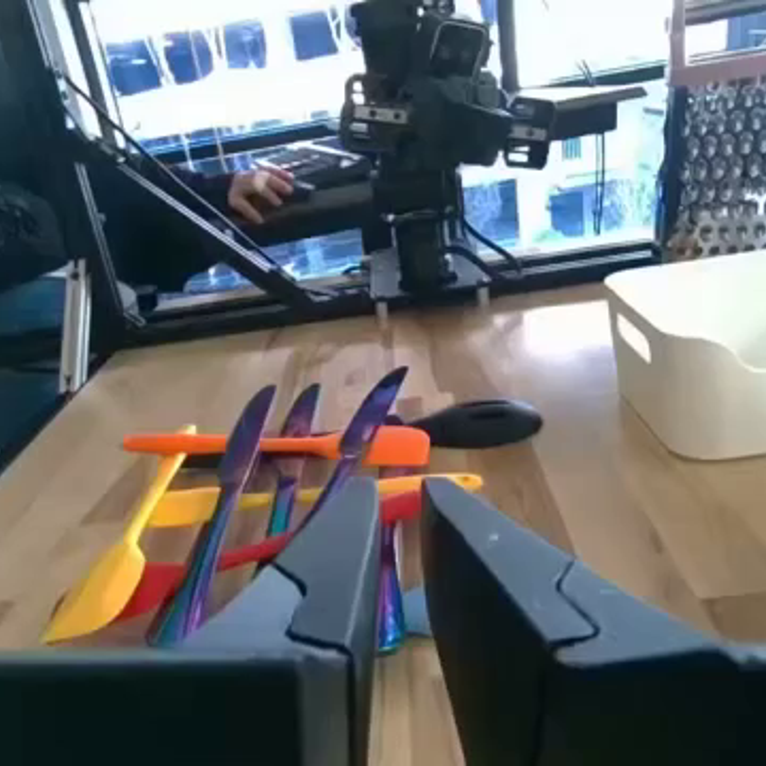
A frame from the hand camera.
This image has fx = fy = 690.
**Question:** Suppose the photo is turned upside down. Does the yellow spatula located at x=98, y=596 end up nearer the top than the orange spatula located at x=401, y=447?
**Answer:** yes

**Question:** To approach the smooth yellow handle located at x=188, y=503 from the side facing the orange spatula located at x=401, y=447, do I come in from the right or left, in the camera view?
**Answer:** right

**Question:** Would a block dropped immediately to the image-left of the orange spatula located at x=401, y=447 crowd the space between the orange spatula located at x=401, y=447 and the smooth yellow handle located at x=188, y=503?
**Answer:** yes

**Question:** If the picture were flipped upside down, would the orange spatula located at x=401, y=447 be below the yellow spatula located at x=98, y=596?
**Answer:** yes

